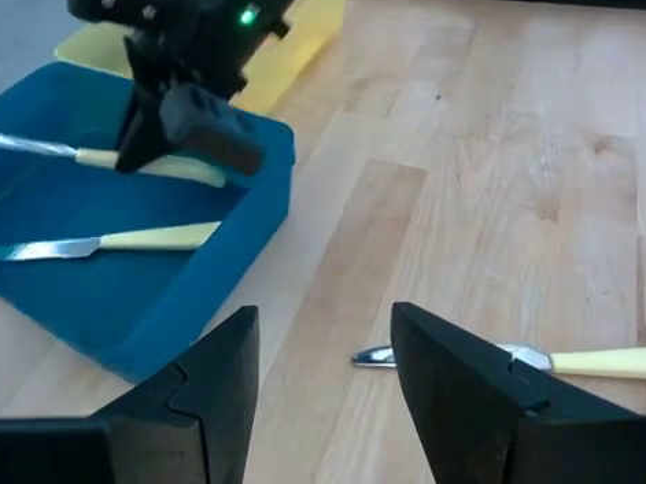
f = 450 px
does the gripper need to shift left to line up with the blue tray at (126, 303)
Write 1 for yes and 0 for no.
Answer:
1
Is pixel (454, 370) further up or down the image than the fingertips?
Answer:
Down
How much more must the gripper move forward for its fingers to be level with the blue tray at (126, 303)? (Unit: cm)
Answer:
17.2 cm
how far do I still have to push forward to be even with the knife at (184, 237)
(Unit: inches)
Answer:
7.9 in
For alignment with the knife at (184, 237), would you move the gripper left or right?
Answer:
Left
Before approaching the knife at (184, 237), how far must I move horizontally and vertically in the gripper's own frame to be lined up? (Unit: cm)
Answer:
Left by 7.9 cm; down by 4.9 cm
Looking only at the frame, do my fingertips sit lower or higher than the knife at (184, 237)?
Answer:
Lower
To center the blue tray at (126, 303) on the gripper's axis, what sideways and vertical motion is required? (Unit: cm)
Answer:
Left by 11.5 cm; down by 8.7 cm
